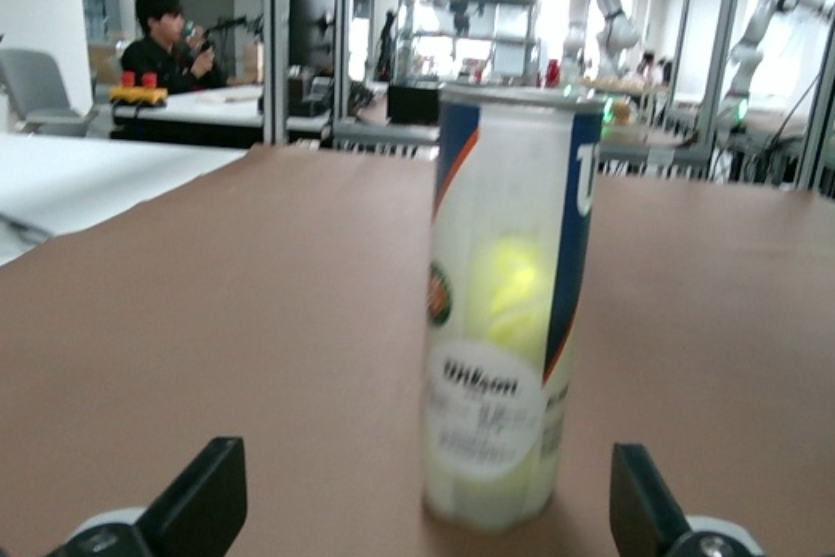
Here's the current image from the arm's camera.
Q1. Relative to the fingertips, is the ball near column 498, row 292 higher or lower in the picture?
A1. higher

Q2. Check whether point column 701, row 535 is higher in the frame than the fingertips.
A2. no

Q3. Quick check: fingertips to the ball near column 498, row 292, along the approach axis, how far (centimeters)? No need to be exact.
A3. about 11 centimeters

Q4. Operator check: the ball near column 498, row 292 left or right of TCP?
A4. right

